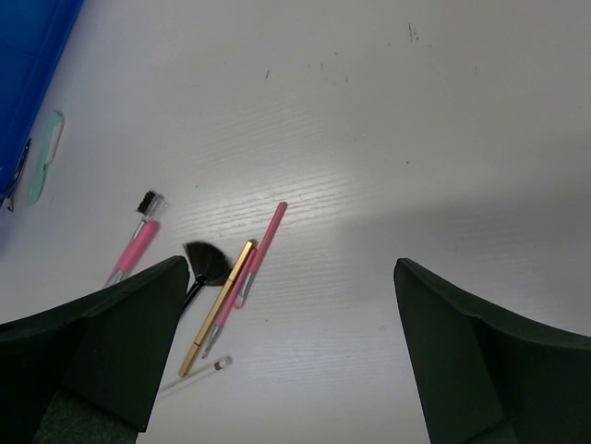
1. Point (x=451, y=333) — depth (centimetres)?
9.1
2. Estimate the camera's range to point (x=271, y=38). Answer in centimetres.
29.7
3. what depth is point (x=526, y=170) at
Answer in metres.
0.252
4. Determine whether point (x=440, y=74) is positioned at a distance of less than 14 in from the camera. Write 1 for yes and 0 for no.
1
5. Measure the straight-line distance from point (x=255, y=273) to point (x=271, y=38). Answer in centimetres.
19.7
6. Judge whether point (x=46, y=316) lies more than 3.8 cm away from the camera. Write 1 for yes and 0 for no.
1
